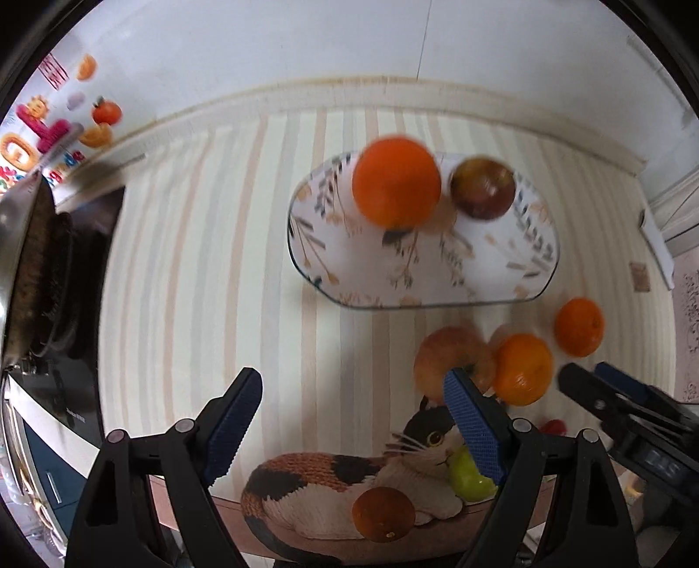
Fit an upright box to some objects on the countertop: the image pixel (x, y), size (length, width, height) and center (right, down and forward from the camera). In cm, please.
1. brown round fruit: [484, 188]; [6.0, 4.9, 6.5]; [12.1, -8.2, 22.7] cm

